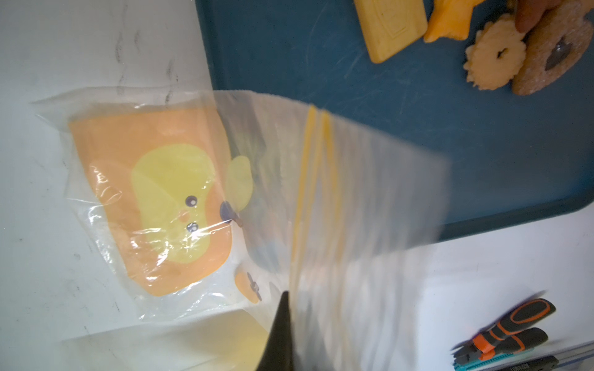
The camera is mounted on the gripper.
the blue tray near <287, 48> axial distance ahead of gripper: 8 cm
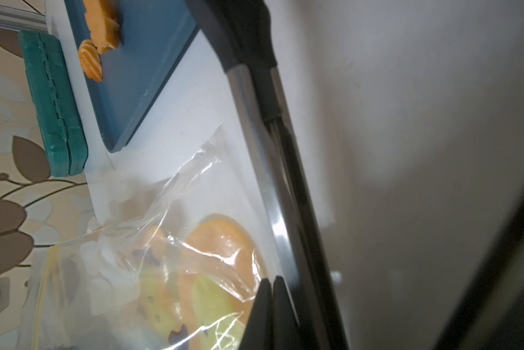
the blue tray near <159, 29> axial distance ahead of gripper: 10 cm
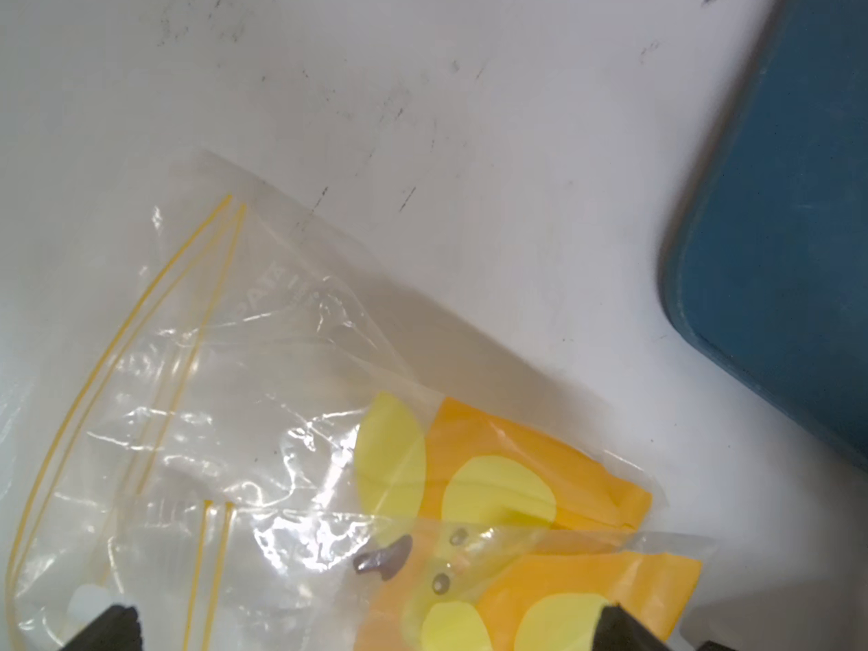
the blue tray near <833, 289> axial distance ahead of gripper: 16 cm
